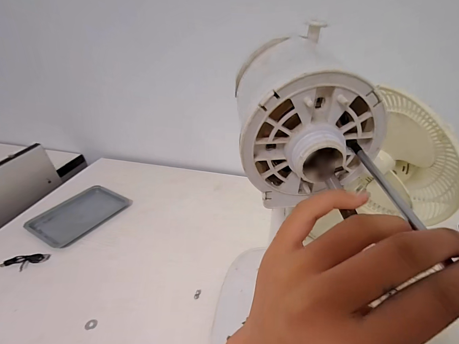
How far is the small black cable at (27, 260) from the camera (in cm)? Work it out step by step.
Endpoints: (0, 265), (50, 254)
True size ≈ 9.5 cm
Size in the image = sqrt((50 - 0)^2 + (265 - 254)^2) = 51 px
Focal length ≈ 250 px
Distance = focal length * true size / size in the image = 250 * 9.5 / 51 = 46.6 cm
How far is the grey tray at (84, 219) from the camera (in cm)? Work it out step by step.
Endpoints: (38, 238), (119, 194)
True size ≈ 20.4 cm
Size in the image = sqrt((119 - 38)^2 + (238 - 194)^2) = 92 px
Distance = focal length * true size / size in the image = 250 * 20.4 / 92 = 55.4 cm
